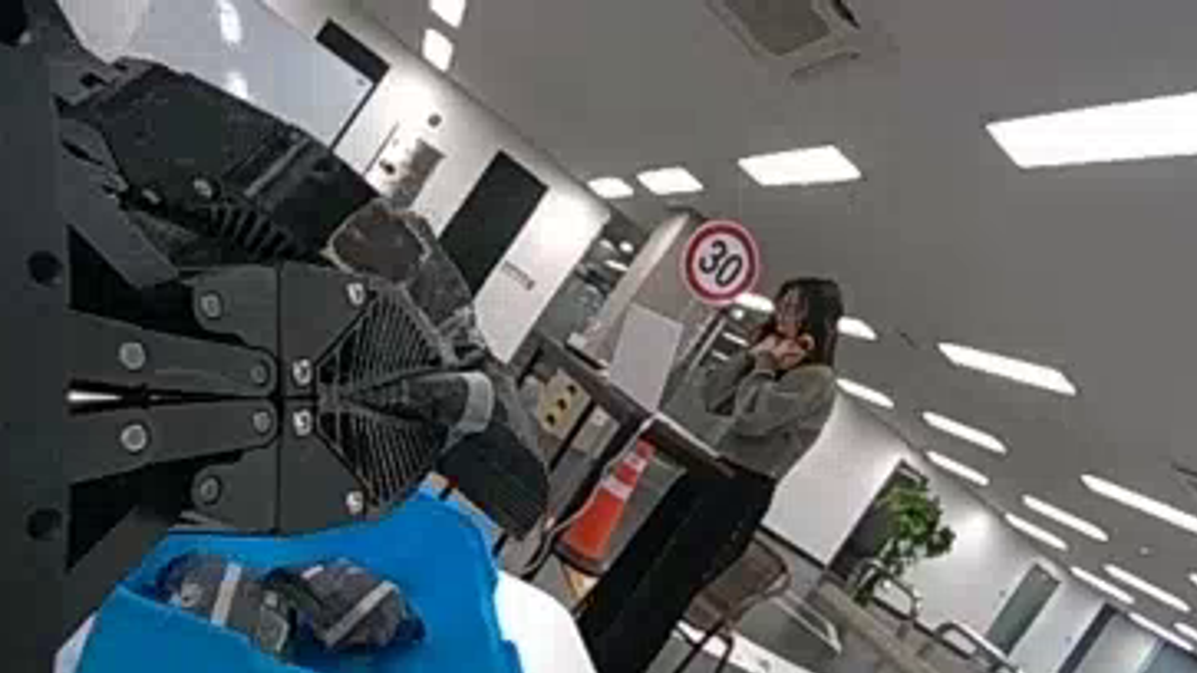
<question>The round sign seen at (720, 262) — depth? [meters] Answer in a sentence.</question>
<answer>The z-distance from the camera to the round sign seen at (720, 262) is 3.805 meters.</answer>
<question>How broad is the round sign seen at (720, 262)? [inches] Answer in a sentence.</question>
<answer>In reality, the round sign seen at (720, 262) is 16.5 inches wide.</answer>
